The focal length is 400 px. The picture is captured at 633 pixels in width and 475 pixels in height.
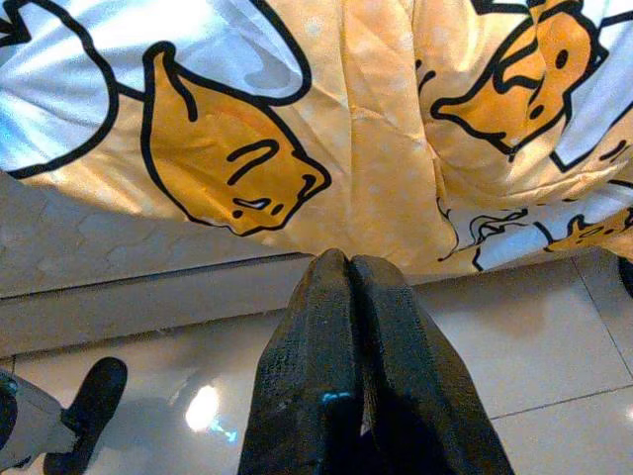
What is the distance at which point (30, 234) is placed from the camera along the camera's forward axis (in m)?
0.343

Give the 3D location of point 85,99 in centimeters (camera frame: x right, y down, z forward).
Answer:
(-13.0, -7.6, 22.6)

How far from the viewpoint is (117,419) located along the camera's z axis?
0.647 metres

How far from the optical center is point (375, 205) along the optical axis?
0.323m

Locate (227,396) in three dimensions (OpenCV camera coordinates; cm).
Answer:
(-14.6, 27.3, 67.0)

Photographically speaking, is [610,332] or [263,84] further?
[610,332]

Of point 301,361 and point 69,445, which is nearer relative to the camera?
point 301,361

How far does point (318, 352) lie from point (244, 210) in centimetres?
25.6

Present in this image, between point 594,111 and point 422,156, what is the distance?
0.469ft

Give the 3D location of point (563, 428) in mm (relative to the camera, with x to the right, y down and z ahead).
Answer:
(428, 335, 681)

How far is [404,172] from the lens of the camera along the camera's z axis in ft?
0.969

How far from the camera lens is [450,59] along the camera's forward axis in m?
0.239

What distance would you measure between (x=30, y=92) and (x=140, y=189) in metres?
0.079

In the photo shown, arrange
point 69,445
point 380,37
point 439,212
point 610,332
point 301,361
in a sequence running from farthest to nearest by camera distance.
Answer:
1. point 610,332
2. point 69,445
3. point 439,212
4. point 380,37
5. point 301,361

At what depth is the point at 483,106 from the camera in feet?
0.833

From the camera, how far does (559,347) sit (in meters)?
0.742

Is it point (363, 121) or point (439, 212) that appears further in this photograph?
point (439, 212)

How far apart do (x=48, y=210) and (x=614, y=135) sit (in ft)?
1.535

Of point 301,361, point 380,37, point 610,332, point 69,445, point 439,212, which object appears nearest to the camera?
point 301,361

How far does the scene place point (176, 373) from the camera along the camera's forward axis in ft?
2.227

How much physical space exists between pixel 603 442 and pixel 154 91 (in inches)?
33.82

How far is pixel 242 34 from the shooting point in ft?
0.726

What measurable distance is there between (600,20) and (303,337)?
0.320 m
